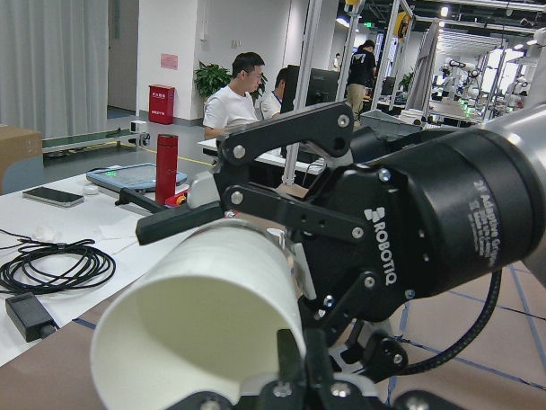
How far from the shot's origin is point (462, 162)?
189 mm

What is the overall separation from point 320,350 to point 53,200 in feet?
4.158

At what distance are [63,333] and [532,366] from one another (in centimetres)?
75.5

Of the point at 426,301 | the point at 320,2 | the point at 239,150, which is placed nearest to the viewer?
the point at 239,150

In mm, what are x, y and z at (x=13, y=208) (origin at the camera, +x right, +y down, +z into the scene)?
(-721, 9, 1160)

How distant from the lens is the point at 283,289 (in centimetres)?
15.0

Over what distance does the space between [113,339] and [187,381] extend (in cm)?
4.0

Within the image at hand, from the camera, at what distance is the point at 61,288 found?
82.8cm

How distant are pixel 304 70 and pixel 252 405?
129.4 centimetres

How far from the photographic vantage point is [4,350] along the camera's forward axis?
0.665 m

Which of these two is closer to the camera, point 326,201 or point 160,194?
point 326,201

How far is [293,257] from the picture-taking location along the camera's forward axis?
0.637ft

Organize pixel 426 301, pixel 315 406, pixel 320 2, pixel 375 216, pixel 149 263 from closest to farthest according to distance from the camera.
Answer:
pixel 315 406, pixel 375 216, pixel 426 301, pixel 149 263, pixel 320 2

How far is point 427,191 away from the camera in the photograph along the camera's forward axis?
18.0cm

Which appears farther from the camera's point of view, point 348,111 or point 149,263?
point 149,263

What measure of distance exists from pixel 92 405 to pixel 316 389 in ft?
1.585

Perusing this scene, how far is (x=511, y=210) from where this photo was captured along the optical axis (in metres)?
0.183

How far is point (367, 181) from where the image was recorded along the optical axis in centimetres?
19.2

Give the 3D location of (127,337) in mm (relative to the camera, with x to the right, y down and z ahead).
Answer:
(-56, 51, 160)

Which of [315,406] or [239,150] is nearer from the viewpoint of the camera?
[315,406]

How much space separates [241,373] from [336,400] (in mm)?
82

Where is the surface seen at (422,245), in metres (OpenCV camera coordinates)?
(0.067, 0.018, 0.186)

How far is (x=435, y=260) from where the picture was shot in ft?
0.595
